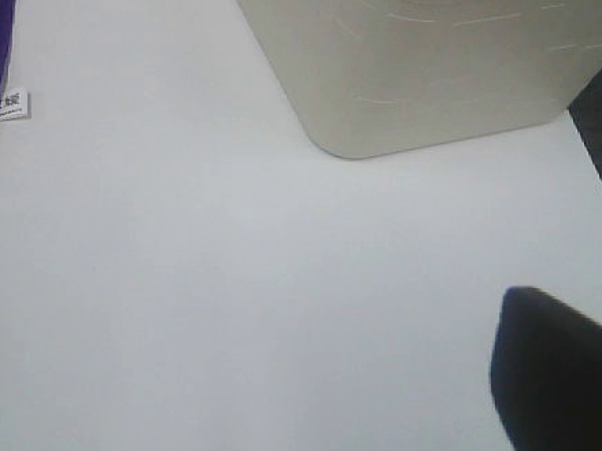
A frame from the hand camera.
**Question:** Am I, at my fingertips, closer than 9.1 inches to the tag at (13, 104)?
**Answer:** No.

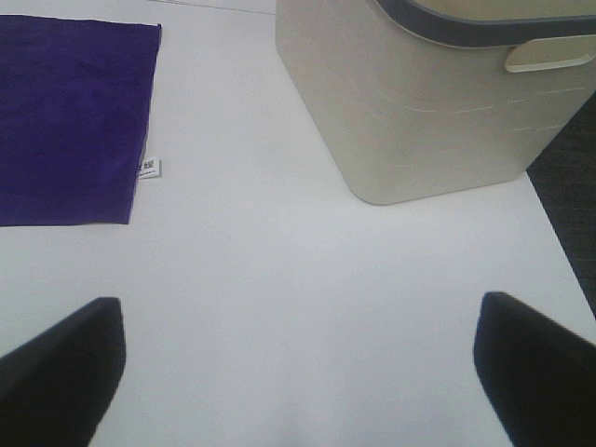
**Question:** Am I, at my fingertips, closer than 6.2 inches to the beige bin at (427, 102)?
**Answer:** No.

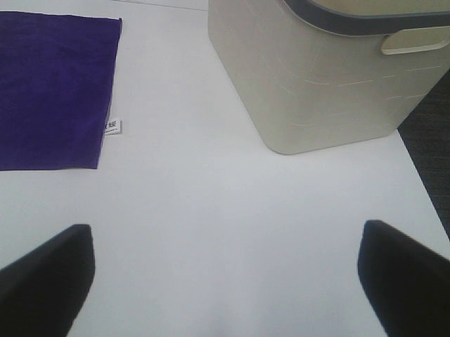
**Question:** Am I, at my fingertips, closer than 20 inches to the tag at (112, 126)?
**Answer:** Yes.

